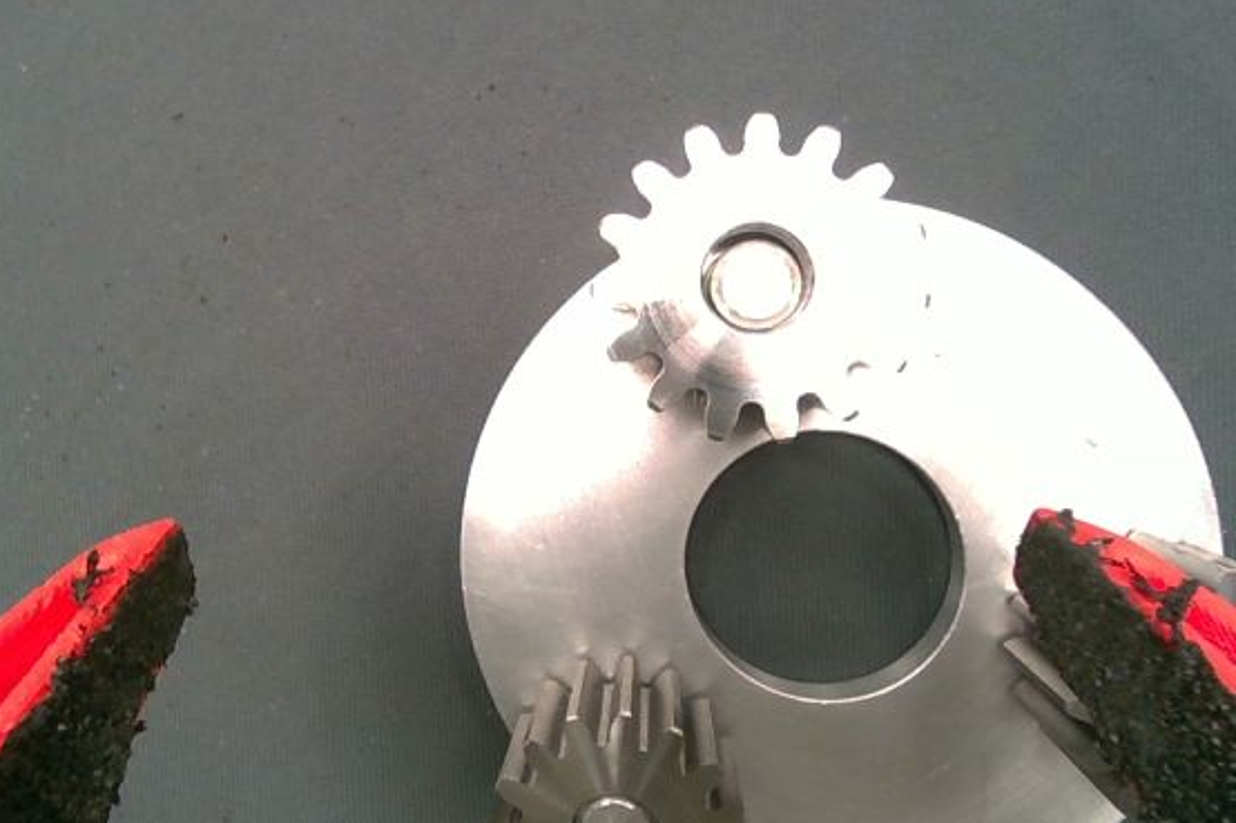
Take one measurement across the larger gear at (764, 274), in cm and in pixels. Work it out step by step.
Physical size ≈ 4.6 cm
Edge pixels: (753, 117), (777, 437)
Apparent size = sqrt((777 - 753)^2 + (437 - 117)^2) = 321 px
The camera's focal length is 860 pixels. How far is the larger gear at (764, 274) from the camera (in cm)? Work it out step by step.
Distance = focal length * physical size / apparent size = 860 * 4.6 / 321 = 12.3 cm
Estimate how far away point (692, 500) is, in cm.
15.9
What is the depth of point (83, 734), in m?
0.07
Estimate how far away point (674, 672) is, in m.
0.16
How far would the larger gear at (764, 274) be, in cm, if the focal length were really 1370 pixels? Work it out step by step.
Distance = focal length * physical size / apparent size = 1370 * 4.6 / 321 = 19.6 cm
